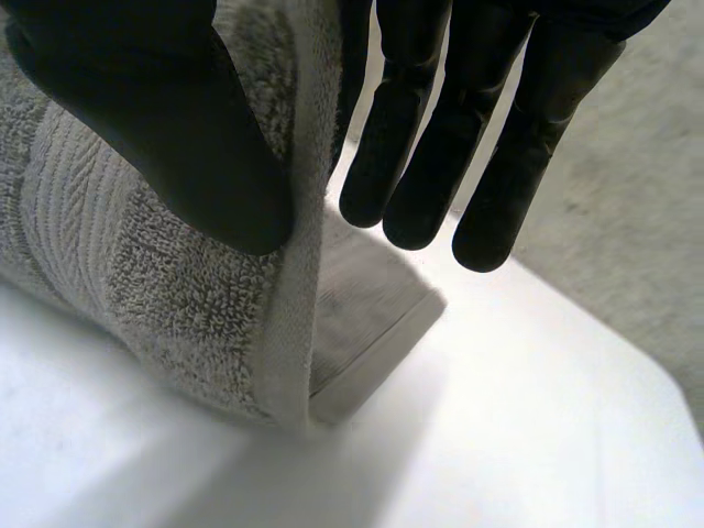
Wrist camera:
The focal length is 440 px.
A string stretched from pixel (609, 322) to pixel (645, 305) would measure 0.049 m.
distance from pixel (677, 371) to pixel (574, 397) is roughly 0.326 m
Straight-line distance, pixel (651, 261) to pixel (670, 40): 0.268 m.
Along the camera's viewing axis, pixel (670, 40) is 0.507 m out.
From the viewpoint of this photo, pixel (609, 322) is 0.605 m away.
Comparing pixel (651, 261) with pixel (574, 397), the nearer to the camera is pixel (574, 397).
